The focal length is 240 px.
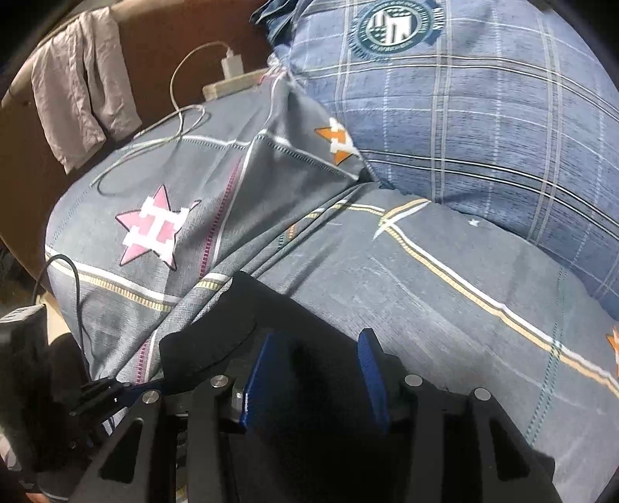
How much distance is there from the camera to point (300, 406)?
4.87 inches

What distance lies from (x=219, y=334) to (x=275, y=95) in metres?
0.323

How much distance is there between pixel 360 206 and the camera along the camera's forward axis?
0.305m

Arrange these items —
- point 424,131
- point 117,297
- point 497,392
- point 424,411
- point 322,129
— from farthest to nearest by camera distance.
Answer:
point 322,129, point 424,131, point 117,297, point 497,392, point 424,411

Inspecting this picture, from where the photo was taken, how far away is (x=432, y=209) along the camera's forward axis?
11.12 inches

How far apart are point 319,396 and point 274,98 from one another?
1.175 feet

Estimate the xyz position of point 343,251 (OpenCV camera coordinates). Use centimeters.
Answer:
(3.3, -2.2, 23.9)

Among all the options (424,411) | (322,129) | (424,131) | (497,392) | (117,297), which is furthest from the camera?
(322,129)

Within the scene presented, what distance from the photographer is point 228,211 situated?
0.773 ft

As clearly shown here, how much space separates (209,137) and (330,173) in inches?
6.99

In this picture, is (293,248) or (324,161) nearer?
(293,248)

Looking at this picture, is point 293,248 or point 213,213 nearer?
point 213,213

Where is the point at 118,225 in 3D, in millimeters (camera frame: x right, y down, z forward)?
(-209, -52, 193)

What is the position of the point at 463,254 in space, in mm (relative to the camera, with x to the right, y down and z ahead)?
(159, -21, 214)

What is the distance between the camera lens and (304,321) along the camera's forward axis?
159 millimetres

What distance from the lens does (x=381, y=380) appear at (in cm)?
7.8

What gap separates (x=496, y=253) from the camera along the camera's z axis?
0.675ft

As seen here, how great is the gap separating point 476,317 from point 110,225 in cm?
37.0

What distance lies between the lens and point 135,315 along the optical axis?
18.4cm

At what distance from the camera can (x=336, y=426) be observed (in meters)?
0.112

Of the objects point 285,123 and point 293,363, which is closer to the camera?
point 293,363

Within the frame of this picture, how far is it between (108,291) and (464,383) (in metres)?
0.320

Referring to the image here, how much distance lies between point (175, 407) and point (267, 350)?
0.048 m
